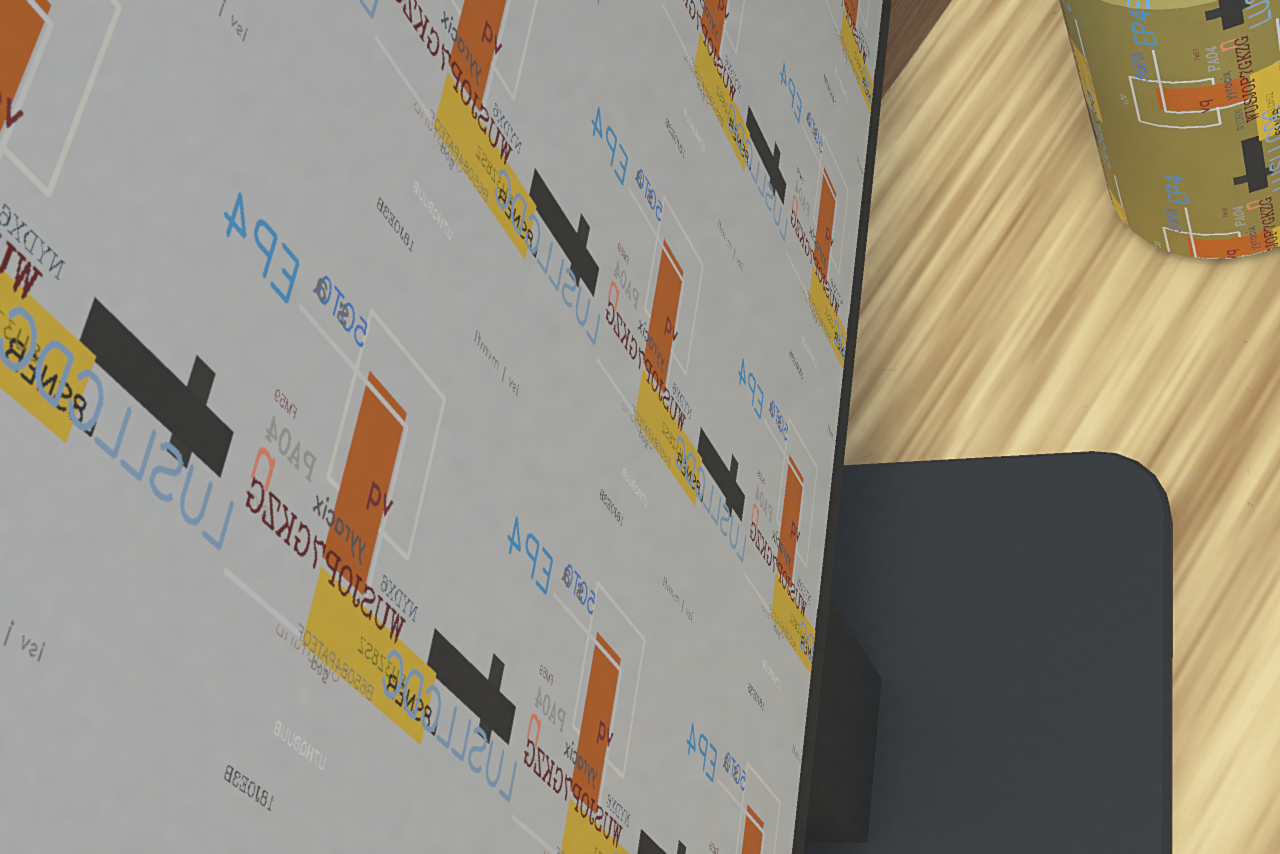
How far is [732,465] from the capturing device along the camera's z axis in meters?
0.454

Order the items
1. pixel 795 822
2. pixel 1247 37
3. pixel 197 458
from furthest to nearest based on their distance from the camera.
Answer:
1. pixel 1247 37
2. pixel 795 822
3. pixel 197 458

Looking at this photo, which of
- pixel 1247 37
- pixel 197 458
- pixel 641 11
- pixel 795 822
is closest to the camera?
pixel 197 458

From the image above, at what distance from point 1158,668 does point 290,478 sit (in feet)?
1.224

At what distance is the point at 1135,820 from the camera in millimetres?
552

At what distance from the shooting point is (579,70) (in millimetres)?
382

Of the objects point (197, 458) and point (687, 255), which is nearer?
point (197, 458)

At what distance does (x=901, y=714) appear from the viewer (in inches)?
23.49

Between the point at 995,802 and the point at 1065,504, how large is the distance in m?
0.104

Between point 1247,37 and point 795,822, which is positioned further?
point 1247,37

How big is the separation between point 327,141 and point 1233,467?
40.7 centimetres

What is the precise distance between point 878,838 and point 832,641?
0.069 meters

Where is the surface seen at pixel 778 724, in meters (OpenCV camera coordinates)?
(0.035, 0.076, 0.474)

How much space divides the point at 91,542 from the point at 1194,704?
1.391ft

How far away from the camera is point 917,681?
60.1 cm

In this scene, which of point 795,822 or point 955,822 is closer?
point 795,822

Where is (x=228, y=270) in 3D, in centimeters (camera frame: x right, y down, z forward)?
(-5.8, -2.2, 26.2)

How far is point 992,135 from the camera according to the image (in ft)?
2.360

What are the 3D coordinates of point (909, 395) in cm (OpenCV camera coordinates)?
(9.7, -1.1, 67.1)

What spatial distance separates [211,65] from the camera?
261 millimetres

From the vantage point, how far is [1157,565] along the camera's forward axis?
59.2cm

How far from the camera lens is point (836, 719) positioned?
55.6cm

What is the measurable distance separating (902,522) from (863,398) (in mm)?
62
